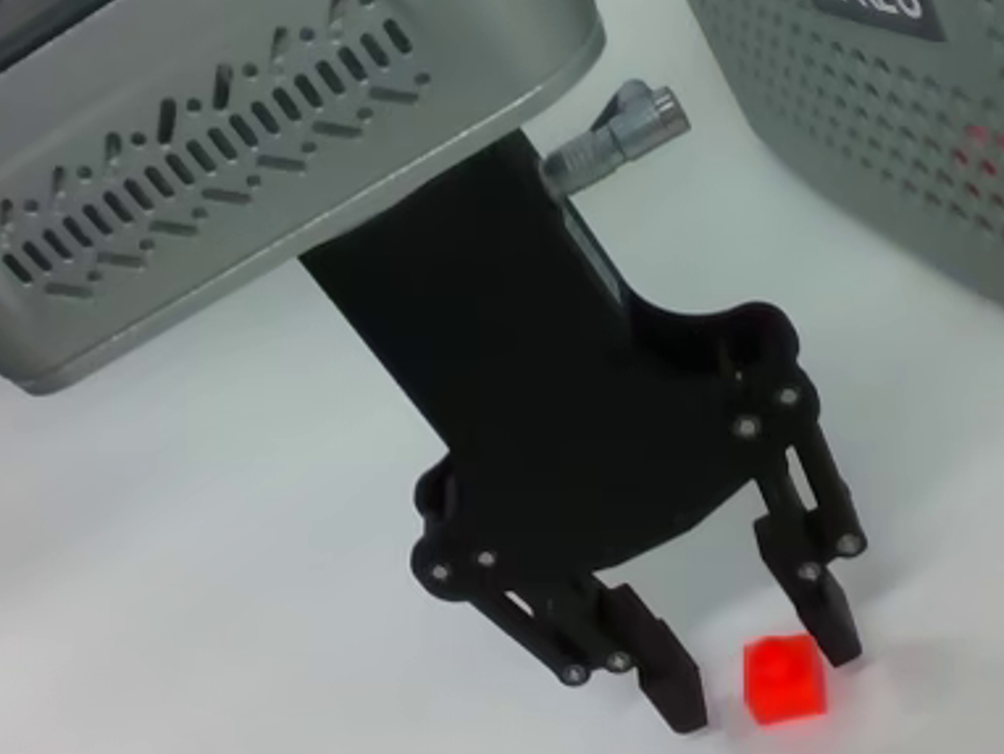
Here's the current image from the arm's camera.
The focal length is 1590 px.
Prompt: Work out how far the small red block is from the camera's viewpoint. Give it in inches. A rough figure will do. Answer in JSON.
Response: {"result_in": 14}

